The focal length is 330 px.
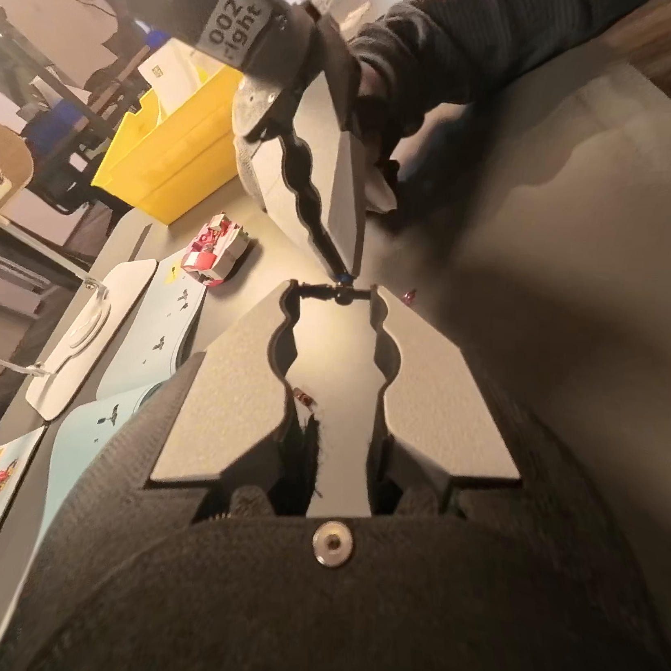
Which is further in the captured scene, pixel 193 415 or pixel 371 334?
pixel 371 334

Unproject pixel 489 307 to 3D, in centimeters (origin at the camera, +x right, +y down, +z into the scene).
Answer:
(8.0, -1.5, 16.7)

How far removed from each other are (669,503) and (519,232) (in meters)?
0.131

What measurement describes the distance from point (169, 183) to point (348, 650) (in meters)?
0.516

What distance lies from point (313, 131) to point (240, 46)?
0.089 m

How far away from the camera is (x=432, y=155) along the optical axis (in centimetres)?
24.6

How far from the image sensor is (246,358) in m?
0.093

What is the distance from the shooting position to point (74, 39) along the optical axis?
4720mm

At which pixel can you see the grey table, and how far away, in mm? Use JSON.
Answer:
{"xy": [497, 309], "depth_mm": 164}

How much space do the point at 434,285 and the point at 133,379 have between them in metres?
0.289

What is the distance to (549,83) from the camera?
0.216 metres

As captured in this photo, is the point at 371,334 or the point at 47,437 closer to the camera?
the point at 371,334

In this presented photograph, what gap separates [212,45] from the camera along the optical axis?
0.176m

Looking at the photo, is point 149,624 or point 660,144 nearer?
point 149,624

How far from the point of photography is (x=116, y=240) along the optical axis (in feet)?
2.049

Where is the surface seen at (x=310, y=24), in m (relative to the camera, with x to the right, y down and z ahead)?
(-0.012, -0.157, 0.157)

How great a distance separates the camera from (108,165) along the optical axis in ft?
1.475

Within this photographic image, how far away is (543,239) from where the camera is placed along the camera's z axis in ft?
0.550

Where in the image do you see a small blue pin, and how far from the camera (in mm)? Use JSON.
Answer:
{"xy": [344, 276], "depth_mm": 146}
